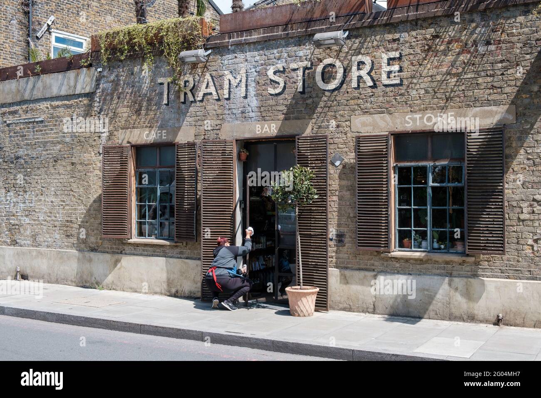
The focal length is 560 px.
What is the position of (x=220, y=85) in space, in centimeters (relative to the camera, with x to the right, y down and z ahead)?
(-102, -232, 1152)

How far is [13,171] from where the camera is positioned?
47.6 ft

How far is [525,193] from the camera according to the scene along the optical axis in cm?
885

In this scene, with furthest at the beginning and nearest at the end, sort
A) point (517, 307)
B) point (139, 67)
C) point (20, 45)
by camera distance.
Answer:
1. point (20, 45)
2. point (139, 67)
3. point (517, 307)

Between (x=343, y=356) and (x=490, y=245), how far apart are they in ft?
10.1

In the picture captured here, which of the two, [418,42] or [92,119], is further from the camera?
[92,119]

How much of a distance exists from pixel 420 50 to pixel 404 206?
106 inches

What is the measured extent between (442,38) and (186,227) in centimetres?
611

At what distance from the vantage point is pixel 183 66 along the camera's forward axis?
39.3 ft

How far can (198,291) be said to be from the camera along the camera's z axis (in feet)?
38.6

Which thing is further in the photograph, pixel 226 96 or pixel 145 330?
pixel 226 96

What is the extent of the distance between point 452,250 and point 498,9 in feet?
13.1

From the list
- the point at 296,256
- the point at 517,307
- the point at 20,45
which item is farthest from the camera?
the point at 20,45

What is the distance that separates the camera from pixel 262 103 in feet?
36.2

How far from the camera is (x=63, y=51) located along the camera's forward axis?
738 inches

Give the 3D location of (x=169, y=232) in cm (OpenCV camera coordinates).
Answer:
(-219, 72, 1228)

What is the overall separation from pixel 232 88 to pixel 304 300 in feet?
14.7

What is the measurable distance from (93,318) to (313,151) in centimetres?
494

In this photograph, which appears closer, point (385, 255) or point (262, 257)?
point (385, 255)

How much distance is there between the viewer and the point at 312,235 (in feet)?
34.3

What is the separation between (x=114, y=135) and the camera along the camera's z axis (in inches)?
506

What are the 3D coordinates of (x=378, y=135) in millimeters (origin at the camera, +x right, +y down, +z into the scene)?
(1878, -1108, 9844)

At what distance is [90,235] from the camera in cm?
1318
